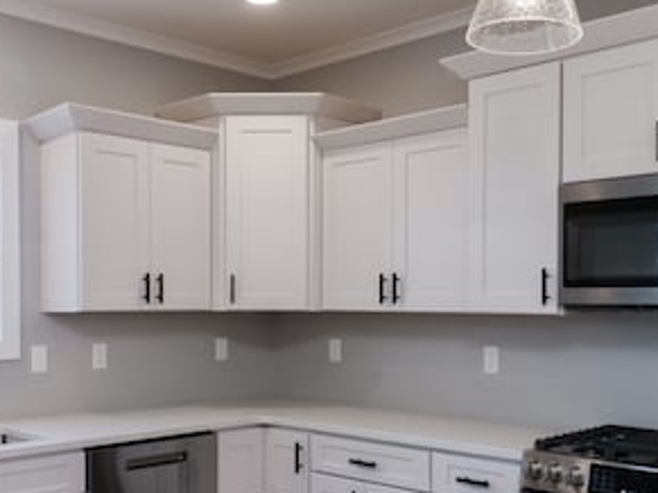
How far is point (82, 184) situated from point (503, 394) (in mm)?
1966

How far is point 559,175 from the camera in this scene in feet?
10.2

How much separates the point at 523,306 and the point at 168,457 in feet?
4.84

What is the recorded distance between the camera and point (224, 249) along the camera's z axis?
3.86 metres

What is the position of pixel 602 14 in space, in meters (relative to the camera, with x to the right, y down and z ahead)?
(1.05, -0.88, 3.48)

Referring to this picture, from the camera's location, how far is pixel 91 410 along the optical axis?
3.74m

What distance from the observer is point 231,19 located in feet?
12.8

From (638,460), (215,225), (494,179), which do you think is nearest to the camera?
(638,460)

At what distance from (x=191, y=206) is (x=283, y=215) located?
16.5 inches

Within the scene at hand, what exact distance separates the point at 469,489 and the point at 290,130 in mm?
1776

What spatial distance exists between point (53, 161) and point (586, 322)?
2286 mm

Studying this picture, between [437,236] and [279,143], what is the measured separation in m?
0.87

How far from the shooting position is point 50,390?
11.9 ft

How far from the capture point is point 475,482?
3018 millimetres

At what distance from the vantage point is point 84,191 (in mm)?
3461

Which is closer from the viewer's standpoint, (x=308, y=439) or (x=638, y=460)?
(x=638, y=460)

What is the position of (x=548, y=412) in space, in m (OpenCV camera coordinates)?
(0.89, 0.68, 3.51)

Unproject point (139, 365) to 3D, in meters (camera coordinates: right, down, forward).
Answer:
(-0.90, 0.56, 3.95)

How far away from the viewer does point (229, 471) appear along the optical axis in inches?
138

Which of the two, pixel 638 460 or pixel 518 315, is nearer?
pixel 638 460

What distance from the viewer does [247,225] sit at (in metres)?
3.88

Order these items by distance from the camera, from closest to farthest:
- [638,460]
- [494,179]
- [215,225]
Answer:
[638,460] → [494,179] → [215,225]
